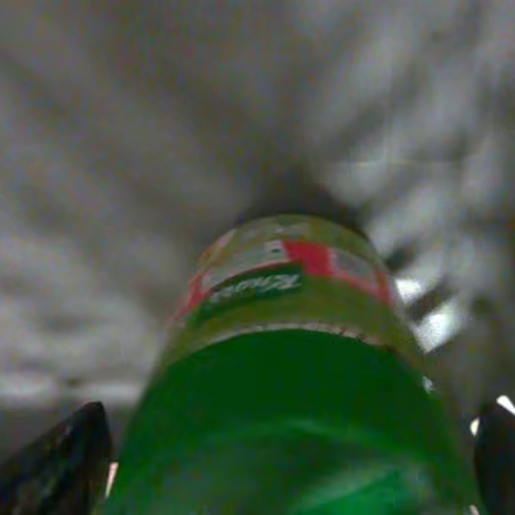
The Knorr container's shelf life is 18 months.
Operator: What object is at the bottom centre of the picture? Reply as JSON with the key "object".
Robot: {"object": "jar"}
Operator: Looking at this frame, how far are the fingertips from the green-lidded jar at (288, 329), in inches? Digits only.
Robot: 0.9
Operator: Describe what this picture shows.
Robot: A Knorr container with a green lid is seen close up from its lid end, between dark gripper fingers, against a blurry, crinkled grey surface.
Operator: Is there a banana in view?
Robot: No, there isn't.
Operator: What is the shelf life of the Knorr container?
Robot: 18 months
